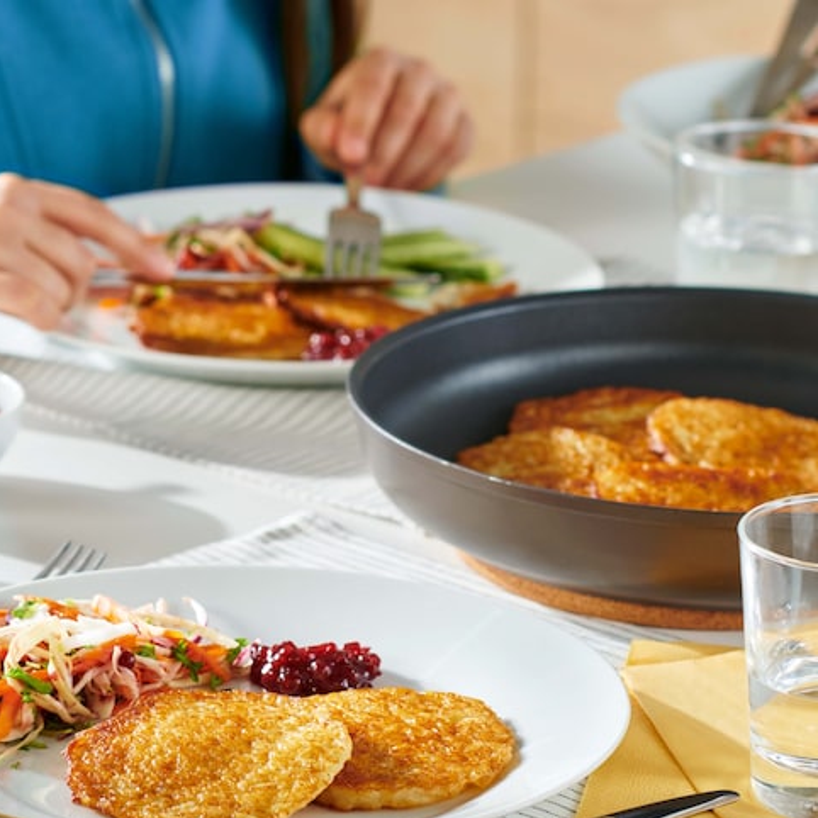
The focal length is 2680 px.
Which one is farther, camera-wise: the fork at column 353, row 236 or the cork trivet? the fork
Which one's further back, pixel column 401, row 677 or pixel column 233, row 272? pixel column 233, row 272
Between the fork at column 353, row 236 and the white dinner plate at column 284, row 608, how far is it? about 48.6 cm
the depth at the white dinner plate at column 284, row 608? about 98.1 cm
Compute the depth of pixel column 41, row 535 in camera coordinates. about 111.5 cm
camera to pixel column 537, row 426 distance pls about 115.3 cm
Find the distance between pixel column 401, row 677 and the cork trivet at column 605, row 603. about 11.7 cm
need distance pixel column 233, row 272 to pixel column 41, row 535 about 34.6 cm
